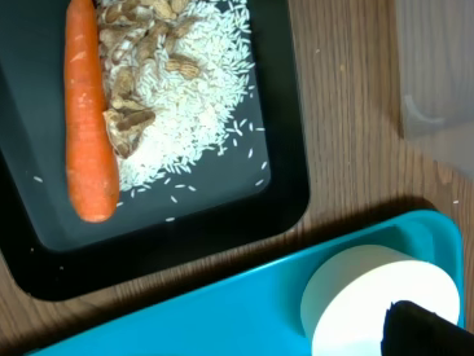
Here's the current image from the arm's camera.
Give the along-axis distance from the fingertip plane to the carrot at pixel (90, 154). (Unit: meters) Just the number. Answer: 0.15
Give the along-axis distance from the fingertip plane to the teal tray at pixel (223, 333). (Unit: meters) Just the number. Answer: 0.18
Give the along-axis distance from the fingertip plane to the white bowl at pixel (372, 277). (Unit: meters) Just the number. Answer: 0.16
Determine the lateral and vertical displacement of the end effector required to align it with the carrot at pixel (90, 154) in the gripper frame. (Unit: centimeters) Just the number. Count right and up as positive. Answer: -5, -3
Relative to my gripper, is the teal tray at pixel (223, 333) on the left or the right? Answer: right
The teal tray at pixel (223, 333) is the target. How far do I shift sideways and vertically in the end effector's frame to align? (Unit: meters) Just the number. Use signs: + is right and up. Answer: 0.03, -0.20
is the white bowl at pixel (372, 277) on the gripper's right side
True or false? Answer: true
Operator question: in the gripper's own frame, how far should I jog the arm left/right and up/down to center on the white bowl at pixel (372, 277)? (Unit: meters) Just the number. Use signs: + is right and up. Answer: 0.13, -0.13
